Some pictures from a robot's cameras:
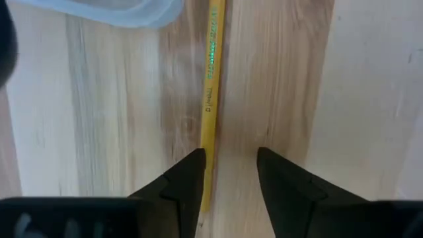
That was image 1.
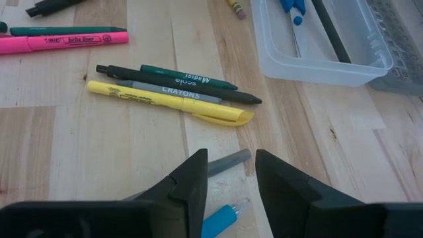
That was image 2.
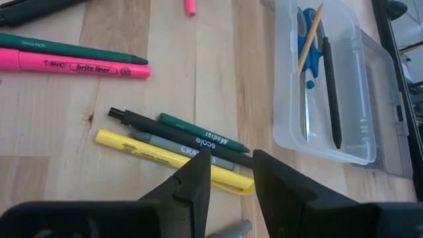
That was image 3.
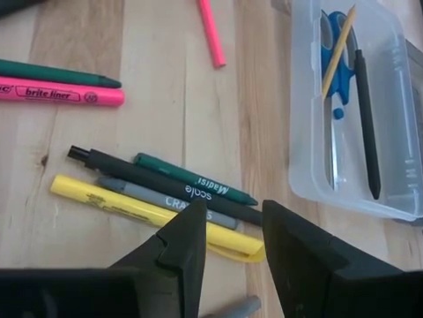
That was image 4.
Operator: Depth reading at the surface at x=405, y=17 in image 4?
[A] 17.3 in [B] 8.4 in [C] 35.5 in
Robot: [A]
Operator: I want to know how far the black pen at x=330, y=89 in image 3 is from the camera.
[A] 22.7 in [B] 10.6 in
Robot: [B]
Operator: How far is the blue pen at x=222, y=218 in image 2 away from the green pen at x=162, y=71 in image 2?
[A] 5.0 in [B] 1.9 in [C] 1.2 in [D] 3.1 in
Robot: [A]
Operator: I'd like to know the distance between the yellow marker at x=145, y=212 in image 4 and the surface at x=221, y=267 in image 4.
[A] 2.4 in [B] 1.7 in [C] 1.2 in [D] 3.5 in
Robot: [A]
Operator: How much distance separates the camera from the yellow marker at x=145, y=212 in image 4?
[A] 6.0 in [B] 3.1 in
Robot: [A]
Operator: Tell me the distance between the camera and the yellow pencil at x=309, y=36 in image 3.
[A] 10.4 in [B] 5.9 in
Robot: [A]
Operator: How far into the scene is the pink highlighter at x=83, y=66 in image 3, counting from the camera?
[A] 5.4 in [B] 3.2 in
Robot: [A]
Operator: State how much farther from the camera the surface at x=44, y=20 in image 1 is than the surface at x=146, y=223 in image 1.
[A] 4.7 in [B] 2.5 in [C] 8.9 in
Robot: [B]
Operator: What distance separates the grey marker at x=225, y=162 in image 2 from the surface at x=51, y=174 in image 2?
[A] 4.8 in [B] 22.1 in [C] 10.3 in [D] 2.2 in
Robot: [A]
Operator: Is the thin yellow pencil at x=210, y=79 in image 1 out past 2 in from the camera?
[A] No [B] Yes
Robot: [B]
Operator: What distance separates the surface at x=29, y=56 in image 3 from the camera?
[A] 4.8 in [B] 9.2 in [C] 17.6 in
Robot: [A]
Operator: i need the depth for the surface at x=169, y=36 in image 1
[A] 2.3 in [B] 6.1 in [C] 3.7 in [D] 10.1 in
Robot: [C]
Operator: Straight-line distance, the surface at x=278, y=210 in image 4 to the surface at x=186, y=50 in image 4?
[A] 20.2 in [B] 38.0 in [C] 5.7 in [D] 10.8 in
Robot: [C]
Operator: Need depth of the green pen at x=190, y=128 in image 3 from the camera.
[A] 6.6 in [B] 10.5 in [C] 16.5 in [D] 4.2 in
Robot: [A]
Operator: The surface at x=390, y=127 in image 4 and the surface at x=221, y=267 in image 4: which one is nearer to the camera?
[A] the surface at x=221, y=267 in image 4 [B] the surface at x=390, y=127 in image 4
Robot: [A]
